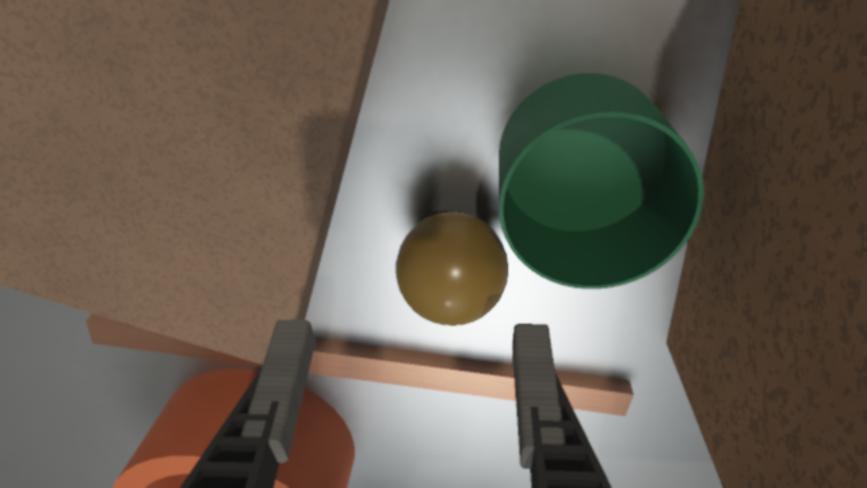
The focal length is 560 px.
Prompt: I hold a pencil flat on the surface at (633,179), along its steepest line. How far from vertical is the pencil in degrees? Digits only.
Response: 90

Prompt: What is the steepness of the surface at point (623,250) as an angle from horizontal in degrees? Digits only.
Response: 90

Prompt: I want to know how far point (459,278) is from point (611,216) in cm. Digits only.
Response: 6.0

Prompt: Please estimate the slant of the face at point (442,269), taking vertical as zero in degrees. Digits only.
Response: 55

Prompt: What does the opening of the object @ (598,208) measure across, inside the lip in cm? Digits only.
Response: 5.3

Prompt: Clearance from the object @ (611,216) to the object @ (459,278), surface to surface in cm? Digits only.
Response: 0.7

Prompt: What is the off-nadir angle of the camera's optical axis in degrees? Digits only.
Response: 32

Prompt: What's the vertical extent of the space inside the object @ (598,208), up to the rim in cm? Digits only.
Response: 3.3

